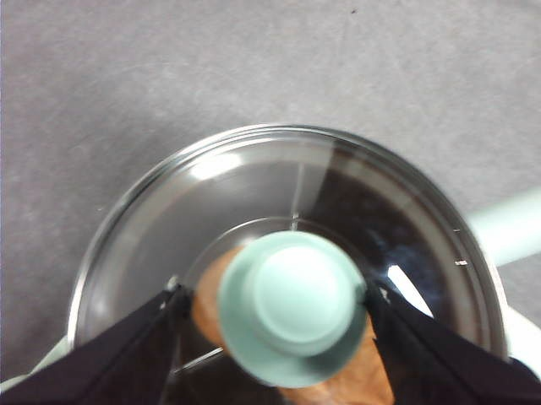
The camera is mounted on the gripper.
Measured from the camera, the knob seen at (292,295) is 10.7 cm away.
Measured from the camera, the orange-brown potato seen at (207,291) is 16.7 cm away.
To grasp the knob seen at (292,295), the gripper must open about 4.8 cm.
